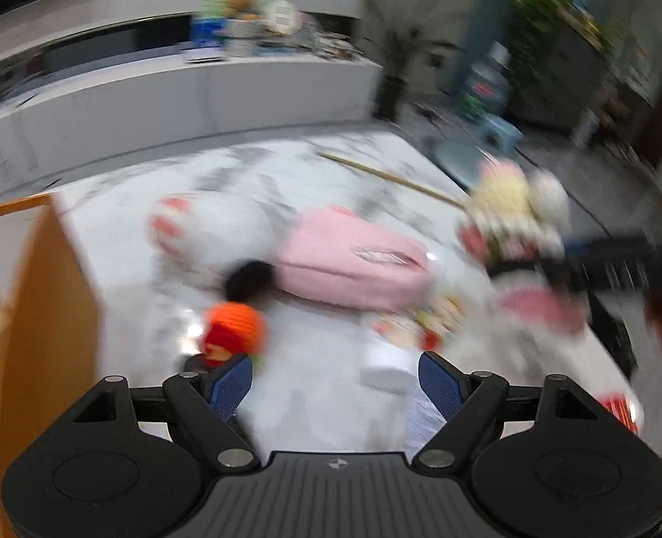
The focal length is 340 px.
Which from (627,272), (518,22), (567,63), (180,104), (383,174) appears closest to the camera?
(627,272)

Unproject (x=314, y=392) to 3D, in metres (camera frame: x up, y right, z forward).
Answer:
(-0.087, -0.012, 0.231)

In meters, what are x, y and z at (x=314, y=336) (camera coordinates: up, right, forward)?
(-0.052, -0.013, 0.262)

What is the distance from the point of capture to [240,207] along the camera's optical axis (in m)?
0.24

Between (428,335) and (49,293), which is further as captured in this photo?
(428,335)

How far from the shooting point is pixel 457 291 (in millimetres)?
323

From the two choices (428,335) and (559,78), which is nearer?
(428,335)

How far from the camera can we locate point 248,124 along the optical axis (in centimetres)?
129.2

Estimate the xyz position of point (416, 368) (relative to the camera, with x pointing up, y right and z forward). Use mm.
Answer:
(-71, 61, 233)

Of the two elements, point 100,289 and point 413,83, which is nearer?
point 100,289

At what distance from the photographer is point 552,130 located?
7.726 ft

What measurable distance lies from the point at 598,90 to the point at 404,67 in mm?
2501

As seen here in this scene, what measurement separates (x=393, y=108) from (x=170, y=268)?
160.0 centimetres

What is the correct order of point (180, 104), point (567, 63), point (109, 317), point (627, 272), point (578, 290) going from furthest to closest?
point (567, 63)
point (180, 104)
point (109, 317)
point (578, 290)
point (627, 272)

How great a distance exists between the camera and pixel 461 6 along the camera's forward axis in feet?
4.77

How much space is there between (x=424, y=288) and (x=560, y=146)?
3005mm

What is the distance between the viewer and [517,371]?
268mm

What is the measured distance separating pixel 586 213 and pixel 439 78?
48.53 inches

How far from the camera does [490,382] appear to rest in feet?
0.29

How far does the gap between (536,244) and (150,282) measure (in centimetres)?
29.0

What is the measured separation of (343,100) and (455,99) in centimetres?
105.8

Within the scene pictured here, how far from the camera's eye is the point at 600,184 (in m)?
2.01

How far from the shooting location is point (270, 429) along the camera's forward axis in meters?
0.21
